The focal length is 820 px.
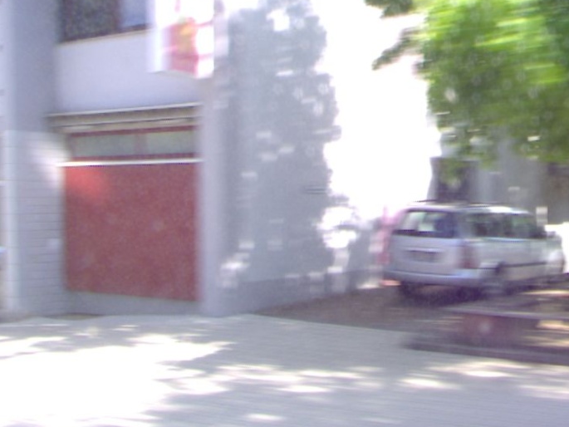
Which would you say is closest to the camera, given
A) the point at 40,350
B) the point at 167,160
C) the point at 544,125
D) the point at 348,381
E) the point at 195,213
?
the point at 544,125

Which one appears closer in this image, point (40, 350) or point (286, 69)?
point (40, 350)

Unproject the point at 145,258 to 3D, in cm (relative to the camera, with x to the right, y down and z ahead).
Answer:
(-199, 66, 1284)

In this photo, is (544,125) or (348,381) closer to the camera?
(544,125)

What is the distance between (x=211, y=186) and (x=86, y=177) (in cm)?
263

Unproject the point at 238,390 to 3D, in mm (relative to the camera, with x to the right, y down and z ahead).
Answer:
(-377, 1496, 7378)

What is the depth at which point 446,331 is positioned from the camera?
27.5 ft

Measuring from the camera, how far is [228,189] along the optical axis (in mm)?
12268

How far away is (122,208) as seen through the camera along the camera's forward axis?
1317 cm

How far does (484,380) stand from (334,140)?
299 inches

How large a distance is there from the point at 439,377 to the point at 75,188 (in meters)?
8.34

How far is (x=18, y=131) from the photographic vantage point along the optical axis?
562 inches

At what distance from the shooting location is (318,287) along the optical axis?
13.7 metres

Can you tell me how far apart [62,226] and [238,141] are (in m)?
3.52

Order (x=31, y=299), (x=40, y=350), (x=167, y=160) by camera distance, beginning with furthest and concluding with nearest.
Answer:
(x=31, y=299)
(x=167, y=160)
(x=40, y=350)

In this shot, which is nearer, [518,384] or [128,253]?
[518,384]

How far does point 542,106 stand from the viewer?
311 cm

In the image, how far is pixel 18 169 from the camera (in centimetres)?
1426

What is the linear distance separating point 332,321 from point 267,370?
285 cm

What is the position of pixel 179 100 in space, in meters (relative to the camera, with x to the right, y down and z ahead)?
(-1.39, -1.50, 11.89)

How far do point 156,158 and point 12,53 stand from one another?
3.18 metres

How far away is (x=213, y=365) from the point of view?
8.63m

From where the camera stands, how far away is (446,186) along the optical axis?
55.9 ft
